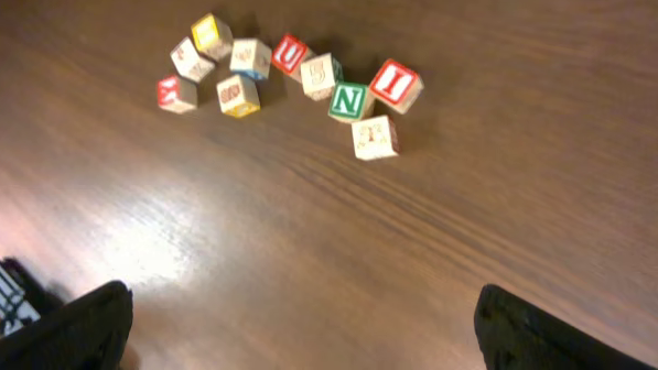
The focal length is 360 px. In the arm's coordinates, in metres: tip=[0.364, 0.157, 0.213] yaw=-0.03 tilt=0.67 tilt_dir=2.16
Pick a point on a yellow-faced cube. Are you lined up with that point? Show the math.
Yellow-faced cube: at (237, 95)
Spot straight below the gripper: (416, 236)
Offset right in the image ≈ -0.163 m
Offset up in the image ≈ 0.135 m
Image right, in the arm's axes = (cos(yaw), sin(yaw)) = (cos(-0.03), sin(-0.03)) = (1.000, -0.030)
Image up, in the arm's axes = (-sin(yaw), cos(yaw)) = (0.030, 1.000)
Move = offset right × image right + offset up × image up = -0.163 × (1.000, -0.030) + 0.135 × (0.030, 1.000) = (-0.159, 0.140) m
Target = tip + move = (0.364, 0.157) + (-0.159, 0.140) = (0.205, 0.297) m
Length of the move = √((-0.159)² + 0.140²) = 0.212 m
Lined up (within 0.02 m)? 0.212 ≥ 0.02, so no
